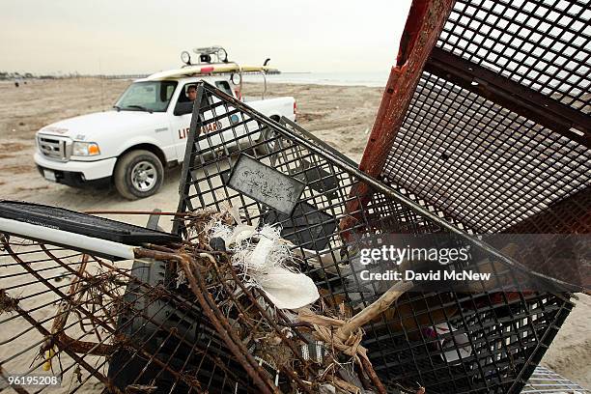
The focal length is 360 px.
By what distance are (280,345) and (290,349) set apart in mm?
33

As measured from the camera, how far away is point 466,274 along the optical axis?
4.68 ft

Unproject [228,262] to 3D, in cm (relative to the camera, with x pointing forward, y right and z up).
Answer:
(106, -20, -19)

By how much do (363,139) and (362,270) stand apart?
7325 mm

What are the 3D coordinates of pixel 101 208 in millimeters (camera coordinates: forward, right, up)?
(4789, -2586, -148)

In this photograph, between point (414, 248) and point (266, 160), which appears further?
point (266, 160)

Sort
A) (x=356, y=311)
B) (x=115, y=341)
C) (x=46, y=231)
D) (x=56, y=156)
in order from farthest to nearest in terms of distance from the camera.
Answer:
(x=56, y=156), (x=356, y=311), (x=115, y=341), (x=46, y=231)

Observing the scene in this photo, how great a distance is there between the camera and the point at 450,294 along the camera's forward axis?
4.91 feet

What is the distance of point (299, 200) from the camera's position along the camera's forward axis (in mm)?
1467

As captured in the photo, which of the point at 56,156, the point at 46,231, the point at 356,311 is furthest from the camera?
the point at 56,156

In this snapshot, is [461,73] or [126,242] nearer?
[126,242]

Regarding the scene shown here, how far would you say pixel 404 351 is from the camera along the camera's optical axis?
1576 mm

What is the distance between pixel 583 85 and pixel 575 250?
70cm

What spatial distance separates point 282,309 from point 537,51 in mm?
1298

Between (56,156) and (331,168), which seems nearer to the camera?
(331,168)

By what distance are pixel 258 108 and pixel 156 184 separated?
2.31 m

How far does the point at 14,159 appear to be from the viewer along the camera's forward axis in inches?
281

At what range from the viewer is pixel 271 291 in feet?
3.97

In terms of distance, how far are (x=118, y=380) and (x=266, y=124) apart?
1.09 meters

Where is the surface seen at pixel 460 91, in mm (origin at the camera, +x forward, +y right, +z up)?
(1575, 723, 464)

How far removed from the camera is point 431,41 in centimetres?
124

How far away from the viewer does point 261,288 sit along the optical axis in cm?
119

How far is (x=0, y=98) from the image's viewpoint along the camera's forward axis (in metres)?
22.5
